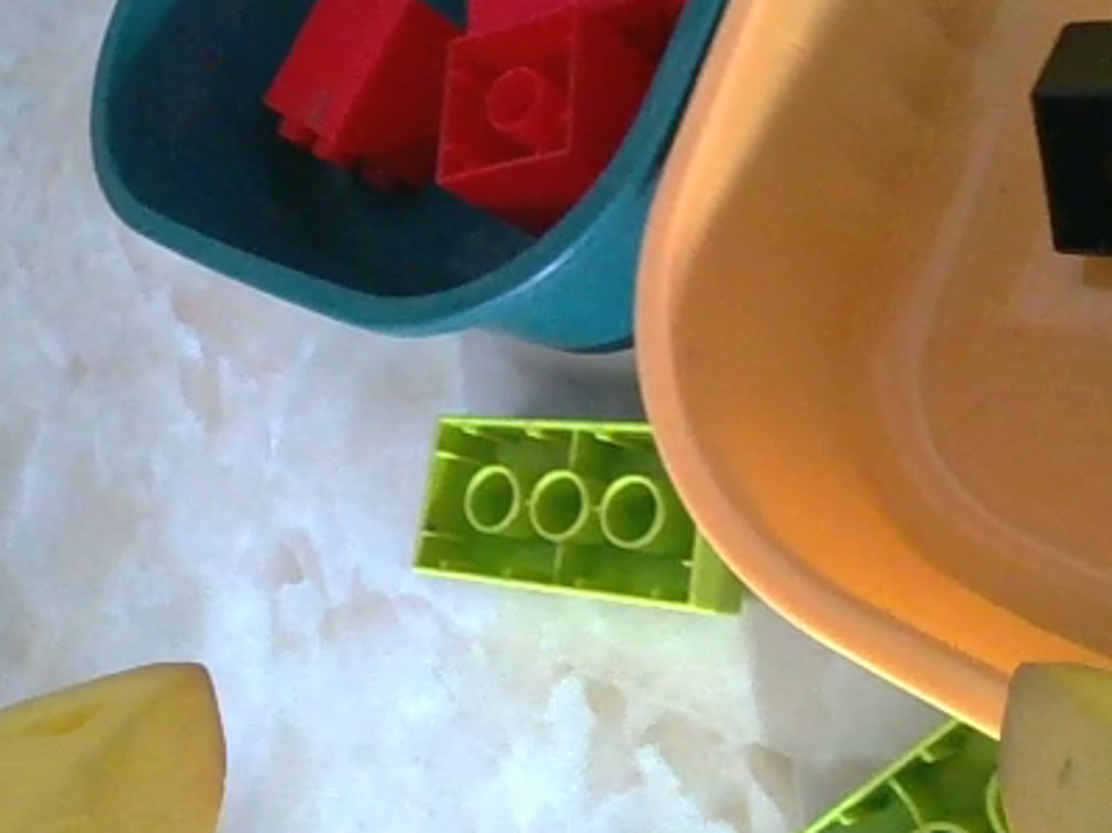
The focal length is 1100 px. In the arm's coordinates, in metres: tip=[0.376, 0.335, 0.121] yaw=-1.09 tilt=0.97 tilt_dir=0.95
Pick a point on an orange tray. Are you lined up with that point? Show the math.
Orange tray: pixel (887, 211)
Where the gripper would land if lowered vertically: (929, 725)
Gap right in the image ≈ 0.001 m
Gap up in the image ≈ 0.084 m
Image right, in the arm's axes = (cos(yaw), sin(yaw)) = (cos(-1.09), sin(-1.09)) = (0.462, -0.887)
Image up, in the arm's axes = (-sin(yaw), cos(yaw)) = (0.887, 0.462)
Move = gap right · image right + gap up · image up = 0.001 · (0.462, -0.887) + 0.084 · (0.887, 0.462) = (0.075, 0.038) m
Goal = tip + move = (0.376, 0.335) + (0.075, 0.038) = (0.451, 0.373) m
Distance to move = √(0.075² + 0.038²) = 0.084 m
Lined up (within 0.02 m)? 0.084 ≥ 0.02, so no
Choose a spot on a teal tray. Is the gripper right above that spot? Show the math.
Teal tray: pixel (216, 169)
Where the gripper would land if lowered vertically: (929, 725)
Gap right in the image ≈ -0.151 m
Gap up in the image ≈ 0.126 m
Image right, in the arm's axes = (cos(yaw), sin(yaw)) = (cos(-1.09), sin(-1.09)) = (0.462, -0.887)
Image up, in the arm's axes = (-sin(yaw), cos(yaw)) = (0.887, 0.462)
Move = gap right · image right + gap up · image up = -0.151 · (0.462, -0.887) + 0.126 · (0.887, 0.462) = (0.042, 0.192) m
Goal = tip + move = (0.376, 0.335) + (0.042, 0.192) = (0.418, 0.527) m
Distance to move = √(0.042² + 0.192²) = 0.197 m
Lined up (within 0.02 m)? 0.197 ≥ 0.02, so no
